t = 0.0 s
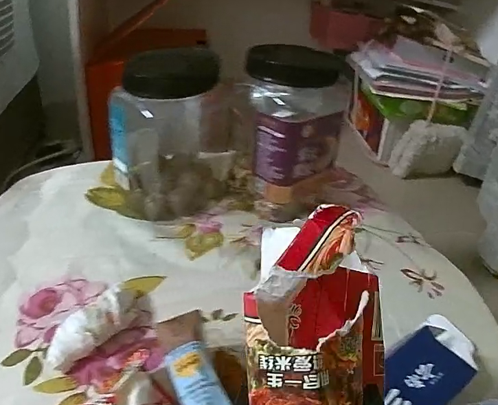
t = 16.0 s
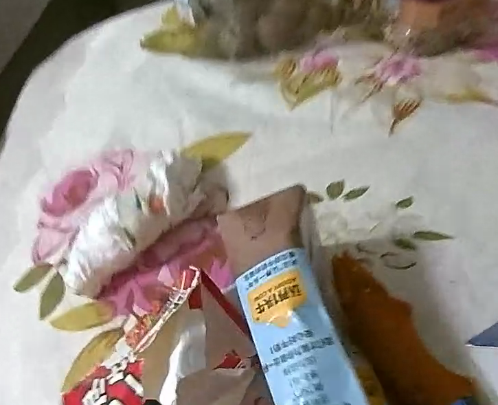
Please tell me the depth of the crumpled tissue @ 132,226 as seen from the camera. Approximately 194 mm.
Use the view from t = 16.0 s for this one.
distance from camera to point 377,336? 146 mm.
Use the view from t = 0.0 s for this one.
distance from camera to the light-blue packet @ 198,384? I'd estimate 229 mm.
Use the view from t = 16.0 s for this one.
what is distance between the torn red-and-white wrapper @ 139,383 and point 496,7 approx 403 mm
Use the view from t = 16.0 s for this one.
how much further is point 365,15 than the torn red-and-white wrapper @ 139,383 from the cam By about 165 mm.
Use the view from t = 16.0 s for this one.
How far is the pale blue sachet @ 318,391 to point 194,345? Best guess: 45 mm.
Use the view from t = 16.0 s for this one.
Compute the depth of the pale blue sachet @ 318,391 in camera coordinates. Around 107 mm.
